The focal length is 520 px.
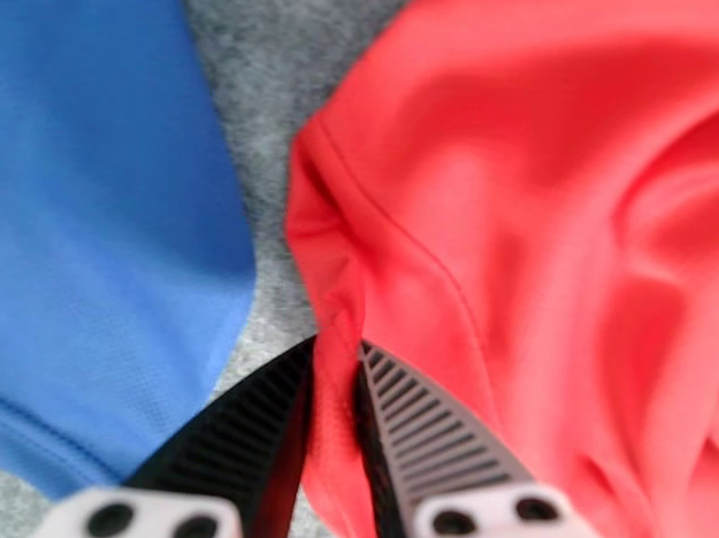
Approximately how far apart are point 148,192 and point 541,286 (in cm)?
9.5

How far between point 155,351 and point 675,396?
135 millimetres

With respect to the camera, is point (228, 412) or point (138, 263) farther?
point (138, 263)

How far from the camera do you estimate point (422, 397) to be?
4.03 inches

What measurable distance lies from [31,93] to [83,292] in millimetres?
46

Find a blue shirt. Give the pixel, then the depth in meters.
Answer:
(97, 213), 0.120 meters

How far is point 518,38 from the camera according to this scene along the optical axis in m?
0.114

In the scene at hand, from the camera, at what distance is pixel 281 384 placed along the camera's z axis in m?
0.109

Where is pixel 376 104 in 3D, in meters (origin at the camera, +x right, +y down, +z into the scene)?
(0.004, -0.037, 0.117)

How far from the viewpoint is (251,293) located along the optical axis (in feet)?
0.426

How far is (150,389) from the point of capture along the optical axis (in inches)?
5.42

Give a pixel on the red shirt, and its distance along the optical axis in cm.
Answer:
(507, 202), 12.4 cm

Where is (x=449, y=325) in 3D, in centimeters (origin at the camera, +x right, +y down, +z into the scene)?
(2.3, 1.4, 13.3)

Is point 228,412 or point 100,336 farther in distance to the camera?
point 100,336

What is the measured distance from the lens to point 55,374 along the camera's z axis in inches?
5.34

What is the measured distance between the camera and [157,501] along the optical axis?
2.86 inches

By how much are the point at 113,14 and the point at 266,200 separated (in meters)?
0.049

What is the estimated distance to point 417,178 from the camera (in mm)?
120
